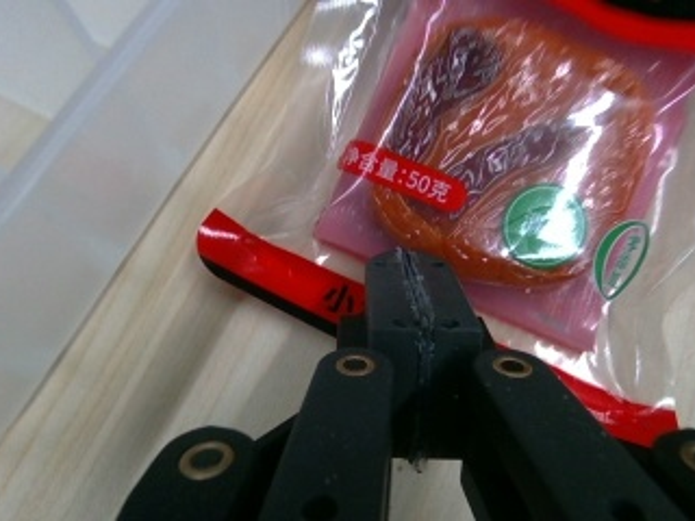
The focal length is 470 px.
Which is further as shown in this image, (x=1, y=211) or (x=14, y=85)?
(x=14, y=85)

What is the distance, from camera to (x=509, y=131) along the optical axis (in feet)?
0.369

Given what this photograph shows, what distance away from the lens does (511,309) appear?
0.103m

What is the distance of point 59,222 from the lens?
0.271 feet

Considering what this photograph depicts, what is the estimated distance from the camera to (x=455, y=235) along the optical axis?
10.3 centimetres

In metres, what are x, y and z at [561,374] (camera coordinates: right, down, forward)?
(0.046, 0.024, 0.099)

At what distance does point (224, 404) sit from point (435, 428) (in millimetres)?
55

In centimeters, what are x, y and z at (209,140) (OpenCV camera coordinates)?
(-3.7, -3.3, 13.0)

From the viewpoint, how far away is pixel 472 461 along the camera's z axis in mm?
68

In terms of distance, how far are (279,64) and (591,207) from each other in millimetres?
94

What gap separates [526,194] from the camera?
0.110 metres

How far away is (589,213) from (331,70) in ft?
0.267

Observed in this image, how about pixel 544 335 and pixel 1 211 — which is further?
pixel 544 335

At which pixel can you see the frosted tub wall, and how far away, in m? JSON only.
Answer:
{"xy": [42, 196], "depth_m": 0.075}

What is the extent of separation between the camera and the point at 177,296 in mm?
117

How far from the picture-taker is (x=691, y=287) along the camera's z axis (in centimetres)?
11.8

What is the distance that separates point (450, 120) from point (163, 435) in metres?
0.099

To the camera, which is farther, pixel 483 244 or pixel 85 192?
pixel 483 244
